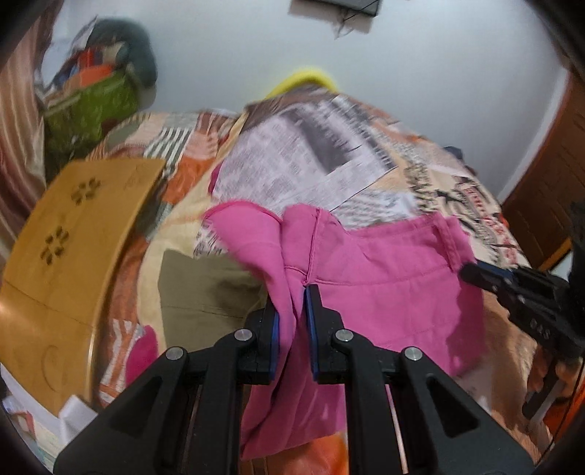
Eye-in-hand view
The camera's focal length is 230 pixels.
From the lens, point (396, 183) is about 0.365 m away.
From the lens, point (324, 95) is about 0.438 m away.
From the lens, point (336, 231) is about 0.147 m away.
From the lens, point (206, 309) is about 0.188 m away.
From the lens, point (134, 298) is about 0.253 m away.
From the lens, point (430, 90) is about 0.942 m away.
